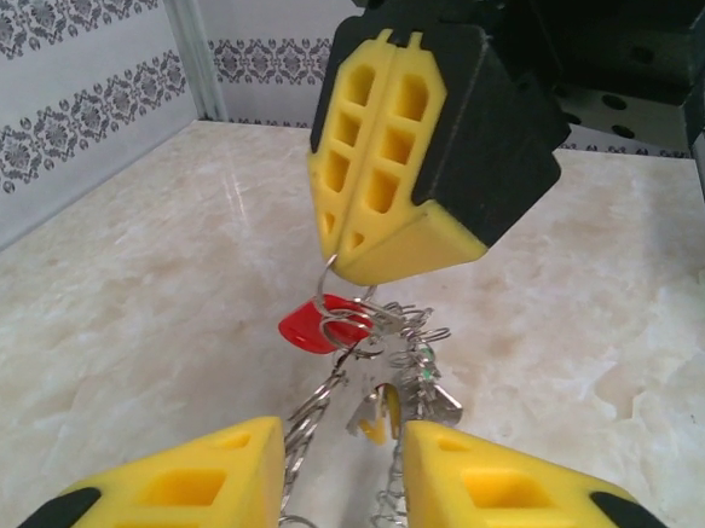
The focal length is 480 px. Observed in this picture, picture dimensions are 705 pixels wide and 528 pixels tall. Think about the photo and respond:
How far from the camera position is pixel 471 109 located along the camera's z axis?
103mm

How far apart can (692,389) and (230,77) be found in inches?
30.35

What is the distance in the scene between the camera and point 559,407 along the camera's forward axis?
0.314 m

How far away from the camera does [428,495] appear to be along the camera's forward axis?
7.0 centimetres

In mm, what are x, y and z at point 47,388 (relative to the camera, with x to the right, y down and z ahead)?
(-242, 99, 367)

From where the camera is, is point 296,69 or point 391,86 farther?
point 296,69

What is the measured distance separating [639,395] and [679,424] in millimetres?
26

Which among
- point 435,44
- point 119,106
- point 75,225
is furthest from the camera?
point 119,106

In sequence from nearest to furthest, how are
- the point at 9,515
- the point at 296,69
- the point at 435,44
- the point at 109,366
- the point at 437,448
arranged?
the point at 437,448 < the point at 435,44 < the point at 9,515 < the point at 109,366 < the point at 296,69

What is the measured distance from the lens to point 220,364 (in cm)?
37.1

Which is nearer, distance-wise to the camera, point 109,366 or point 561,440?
point 561,440

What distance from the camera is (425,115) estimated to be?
0.109 meters

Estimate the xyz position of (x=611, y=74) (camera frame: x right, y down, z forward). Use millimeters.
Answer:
(65, -47, 120)

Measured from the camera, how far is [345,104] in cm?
12.9

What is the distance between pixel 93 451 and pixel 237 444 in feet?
1.001

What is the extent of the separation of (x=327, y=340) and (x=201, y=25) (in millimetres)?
770

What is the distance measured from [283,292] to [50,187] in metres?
0.406

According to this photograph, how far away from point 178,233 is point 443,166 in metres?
0.470

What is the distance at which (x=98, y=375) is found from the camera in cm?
37.4

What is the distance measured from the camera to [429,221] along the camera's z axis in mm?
113

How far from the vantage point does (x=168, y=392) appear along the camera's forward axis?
35.4 centimetres

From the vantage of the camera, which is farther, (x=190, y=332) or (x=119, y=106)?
(x=119, y=106)

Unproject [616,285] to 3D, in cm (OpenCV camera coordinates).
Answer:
(21.7, 1.8, 39.5)
